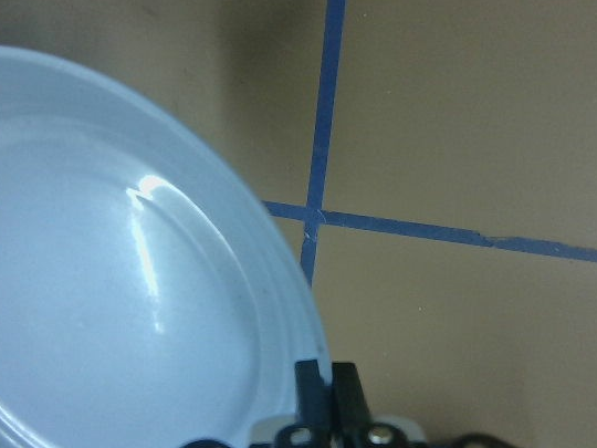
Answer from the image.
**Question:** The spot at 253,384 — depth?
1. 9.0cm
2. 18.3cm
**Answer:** 2.

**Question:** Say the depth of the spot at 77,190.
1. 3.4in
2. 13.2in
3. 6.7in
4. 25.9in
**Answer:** 3.

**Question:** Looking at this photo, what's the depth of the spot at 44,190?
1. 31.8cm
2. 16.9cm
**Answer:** 2.

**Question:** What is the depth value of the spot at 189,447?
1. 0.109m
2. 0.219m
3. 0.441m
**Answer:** 1.

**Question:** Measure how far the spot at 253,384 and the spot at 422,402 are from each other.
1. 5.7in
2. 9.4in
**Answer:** 2.

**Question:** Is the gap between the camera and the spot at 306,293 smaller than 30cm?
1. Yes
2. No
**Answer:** 1.

